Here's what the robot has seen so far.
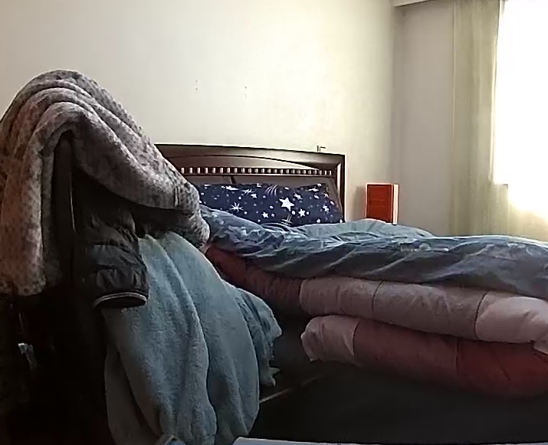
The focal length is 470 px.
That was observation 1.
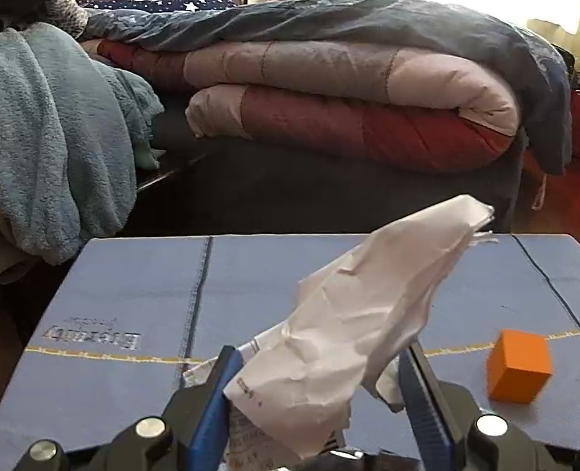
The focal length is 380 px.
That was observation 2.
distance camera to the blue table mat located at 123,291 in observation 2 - 1 foot
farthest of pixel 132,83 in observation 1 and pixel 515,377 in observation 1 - Pixel 132,83 in observation 1
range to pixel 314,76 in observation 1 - 10 feet
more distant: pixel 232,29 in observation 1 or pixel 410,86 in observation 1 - Pixel 410,86 in observation 1
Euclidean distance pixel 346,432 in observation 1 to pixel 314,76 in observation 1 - 9 feet
